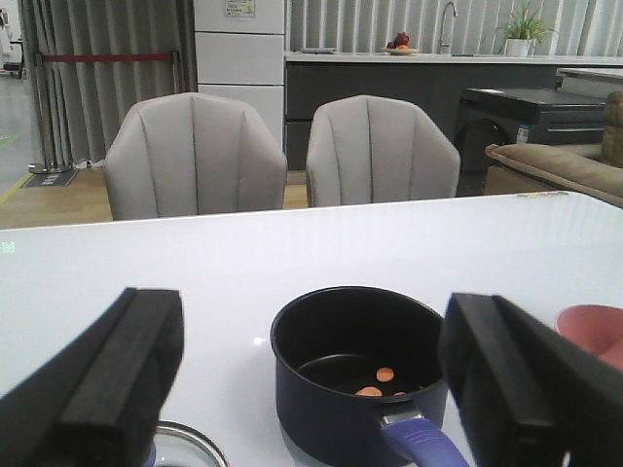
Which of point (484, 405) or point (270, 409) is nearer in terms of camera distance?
point (484, 405)

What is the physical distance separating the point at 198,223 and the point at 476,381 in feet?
2.763

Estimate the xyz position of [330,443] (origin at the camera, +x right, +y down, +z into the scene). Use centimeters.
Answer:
(1.5, 18.6, 39.3)

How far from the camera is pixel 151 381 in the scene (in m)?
0.089

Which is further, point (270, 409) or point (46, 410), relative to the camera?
point (270, 409)

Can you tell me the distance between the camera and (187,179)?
132.9cm

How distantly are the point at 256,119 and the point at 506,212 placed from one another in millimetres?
714

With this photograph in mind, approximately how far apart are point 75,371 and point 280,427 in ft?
1.325

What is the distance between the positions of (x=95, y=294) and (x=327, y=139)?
860mm

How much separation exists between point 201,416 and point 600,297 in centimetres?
57.3

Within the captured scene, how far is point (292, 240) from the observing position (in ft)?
2.749

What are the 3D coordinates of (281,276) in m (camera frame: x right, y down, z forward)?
(-0.045, 0.094, 0.714)

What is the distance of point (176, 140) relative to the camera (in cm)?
130.8

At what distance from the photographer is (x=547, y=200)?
108.7cm

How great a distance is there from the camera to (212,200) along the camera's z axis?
4.450ft

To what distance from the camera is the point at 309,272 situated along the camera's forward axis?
0.730 metres

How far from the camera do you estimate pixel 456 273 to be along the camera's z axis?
2.440 feet

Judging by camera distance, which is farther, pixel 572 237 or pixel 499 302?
pixel 572 237

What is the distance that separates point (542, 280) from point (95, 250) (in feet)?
2.292

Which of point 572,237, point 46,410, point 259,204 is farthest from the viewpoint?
point 259,204

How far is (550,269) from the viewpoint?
0.768 m

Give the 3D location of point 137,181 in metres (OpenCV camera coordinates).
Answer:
(-0.443, -0.082, 1.226)

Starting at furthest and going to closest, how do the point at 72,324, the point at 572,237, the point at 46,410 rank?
the point at 572,237
the point at 72,324
the point at 46,410
